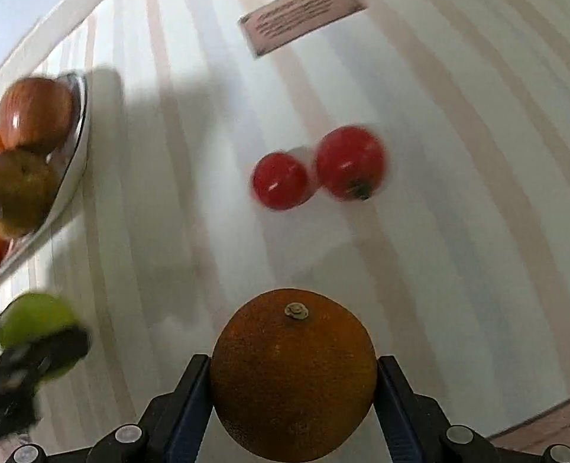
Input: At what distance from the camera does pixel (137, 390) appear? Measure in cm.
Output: 17.9 cm
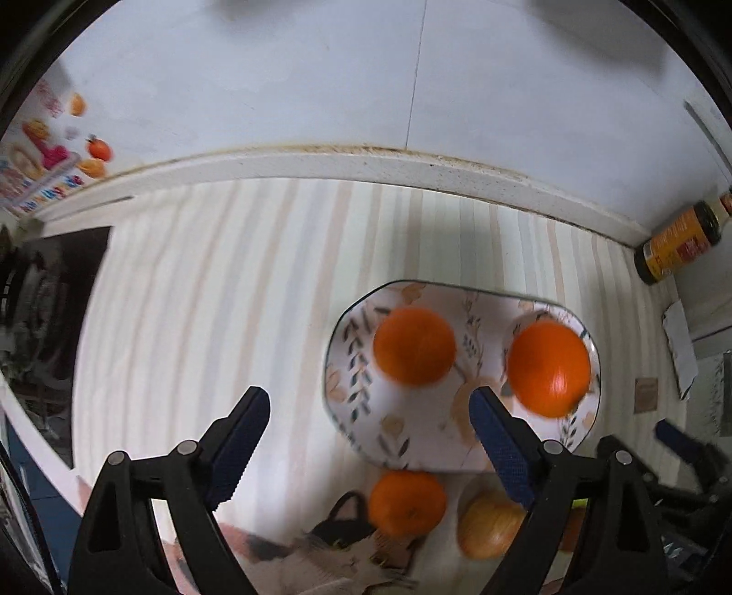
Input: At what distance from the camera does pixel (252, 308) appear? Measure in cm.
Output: 26.0 cm
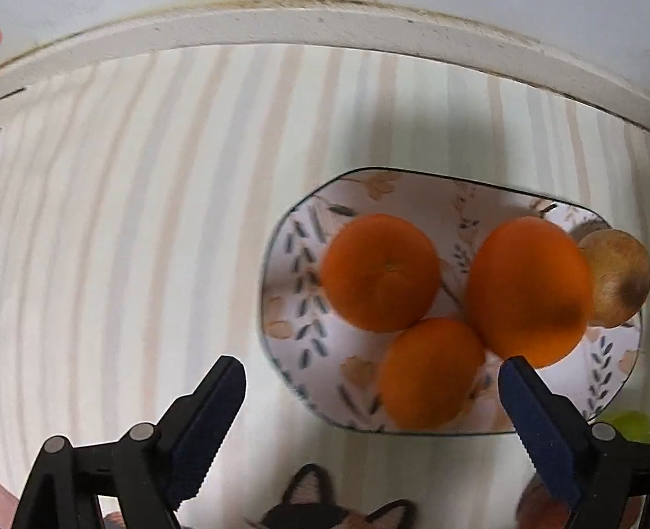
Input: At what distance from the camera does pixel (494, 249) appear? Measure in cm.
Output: 16.1 cm
